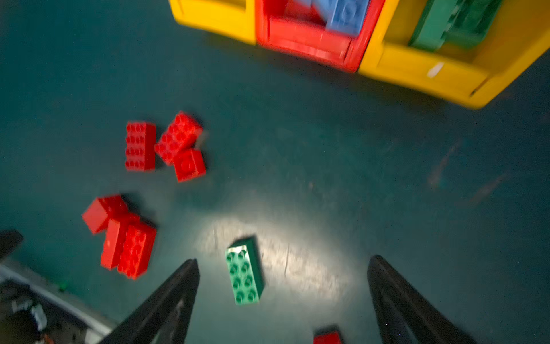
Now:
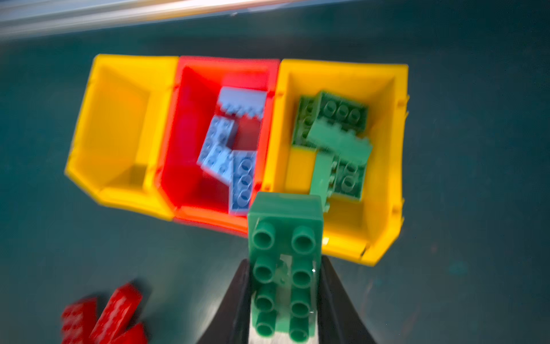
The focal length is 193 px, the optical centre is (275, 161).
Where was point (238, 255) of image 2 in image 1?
[310, 101]
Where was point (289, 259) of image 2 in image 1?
moved
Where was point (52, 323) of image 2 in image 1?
[111, 145]
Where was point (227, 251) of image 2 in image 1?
[298, 96]
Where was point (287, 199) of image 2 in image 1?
moved
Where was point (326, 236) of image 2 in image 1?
[441, 60]
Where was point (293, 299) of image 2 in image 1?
moved
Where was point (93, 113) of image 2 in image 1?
out of view
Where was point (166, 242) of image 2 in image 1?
[232, 80]
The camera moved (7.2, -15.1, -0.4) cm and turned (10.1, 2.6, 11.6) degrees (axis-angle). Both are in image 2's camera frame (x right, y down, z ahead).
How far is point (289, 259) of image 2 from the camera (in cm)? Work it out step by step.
Match in image 1: it moved, so can't triangulate
Depth by eye ≈ 8.3 cm
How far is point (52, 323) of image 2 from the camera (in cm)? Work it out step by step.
Match in image 1: (111, 145)
Lens distortion: small, but non-square pixels can throw off triangulation
Depth by eye ≈ 29.9 cm
